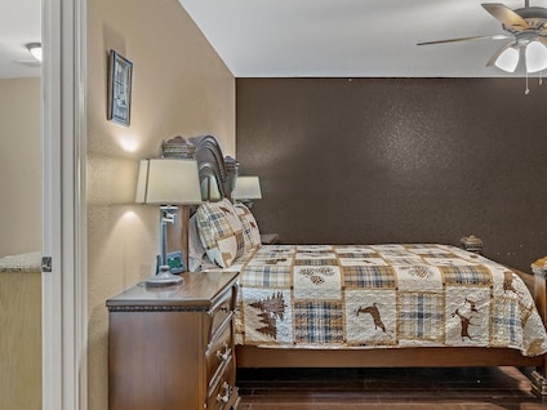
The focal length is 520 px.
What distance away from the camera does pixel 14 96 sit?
17.7 ft

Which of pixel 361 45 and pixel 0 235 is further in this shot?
pixel 0 235

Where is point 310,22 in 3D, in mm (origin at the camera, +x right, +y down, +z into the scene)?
(284, -1398, 3928)

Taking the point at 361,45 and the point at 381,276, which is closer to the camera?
the point at 381,276

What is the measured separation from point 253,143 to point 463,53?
2397 millimetres

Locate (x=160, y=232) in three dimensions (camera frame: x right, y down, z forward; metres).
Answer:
(-0.60, 0.15, 2.82)

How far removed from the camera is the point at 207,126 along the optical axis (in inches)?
174

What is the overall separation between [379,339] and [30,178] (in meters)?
3.95

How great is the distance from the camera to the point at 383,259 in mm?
3556

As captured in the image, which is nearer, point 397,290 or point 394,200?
point 397,290

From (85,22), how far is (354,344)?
2176 mm

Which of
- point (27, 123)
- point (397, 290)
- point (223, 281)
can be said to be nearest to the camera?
point (223, 281)

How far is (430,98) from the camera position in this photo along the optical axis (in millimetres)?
5614

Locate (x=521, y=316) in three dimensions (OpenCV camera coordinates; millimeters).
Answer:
(1446, 651, 2904)

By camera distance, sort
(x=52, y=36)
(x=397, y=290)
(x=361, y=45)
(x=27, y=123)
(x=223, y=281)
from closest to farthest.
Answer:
(x=52, y=36), (x=223, y=281), (x=397, y=290), (x=361, y=45), (x=27, y=123)

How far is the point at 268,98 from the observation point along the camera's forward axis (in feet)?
19.0

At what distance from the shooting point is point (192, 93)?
3934mm

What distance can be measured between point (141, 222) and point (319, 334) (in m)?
1.20

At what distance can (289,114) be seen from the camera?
18.9ft

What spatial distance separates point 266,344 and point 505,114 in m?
4.04

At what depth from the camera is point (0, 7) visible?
11.7 ft

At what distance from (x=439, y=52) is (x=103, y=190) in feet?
11.5

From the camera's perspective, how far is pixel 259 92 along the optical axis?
579 centimetres
